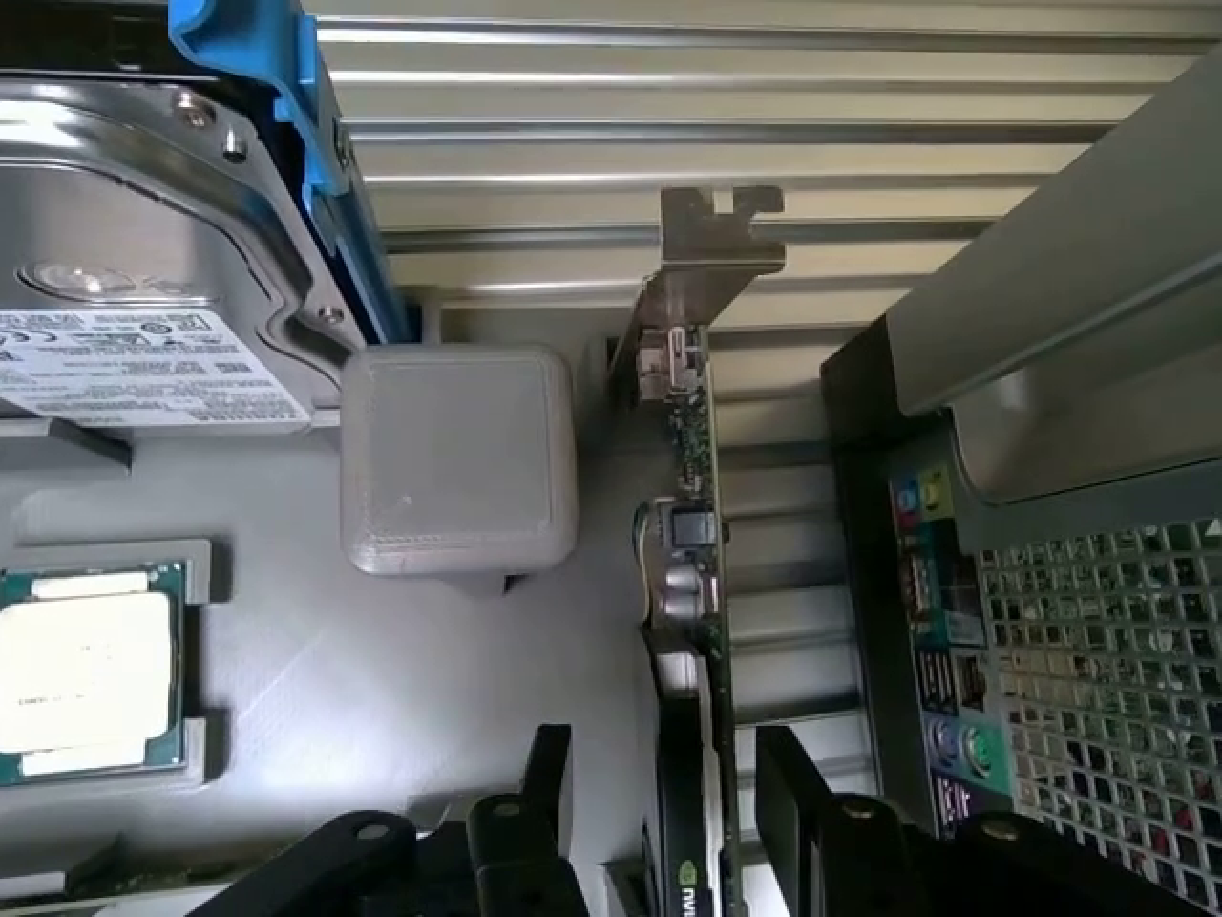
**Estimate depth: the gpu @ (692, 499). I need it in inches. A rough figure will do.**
The camera is 6in from the gpu @ (692, 499).

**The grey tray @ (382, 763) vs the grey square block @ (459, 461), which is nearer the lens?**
Should be the grey square block.

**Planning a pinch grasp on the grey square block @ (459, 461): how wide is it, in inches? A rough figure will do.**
That'd be about 1in.

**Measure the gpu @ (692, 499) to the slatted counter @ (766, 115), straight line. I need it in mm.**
It comes to 183mm.

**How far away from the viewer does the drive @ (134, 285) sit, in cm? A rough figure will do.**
That's 12cm.

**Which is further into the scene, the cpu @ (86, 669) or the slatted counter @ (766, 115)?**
the slatted counter

